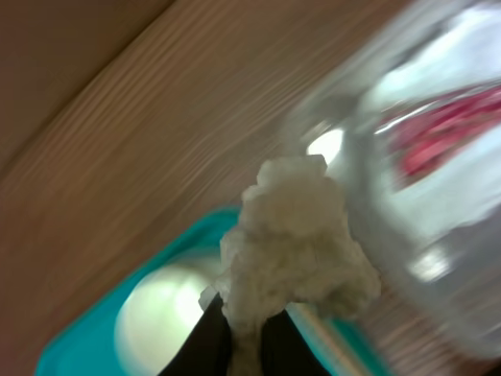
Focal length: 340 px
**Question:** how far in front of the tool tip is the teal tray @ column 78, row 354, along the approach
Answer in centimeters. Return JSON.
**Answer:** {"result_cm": 17.6}

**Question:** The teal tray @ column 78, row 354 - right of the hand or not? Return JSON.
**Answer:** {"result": false}

